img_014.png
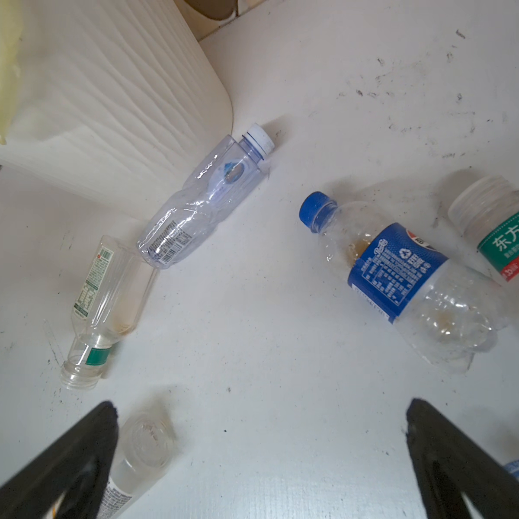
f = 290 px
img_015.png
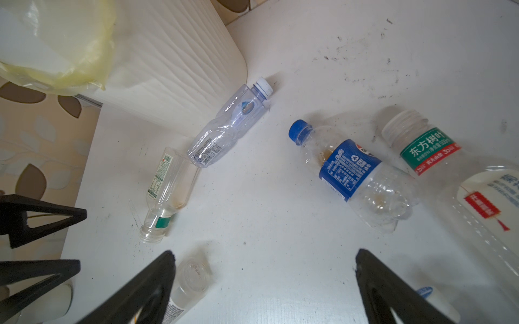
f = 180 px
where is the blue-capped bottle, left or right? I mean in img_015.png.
Right
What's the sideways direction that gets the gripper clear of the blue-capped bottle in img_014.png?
Left
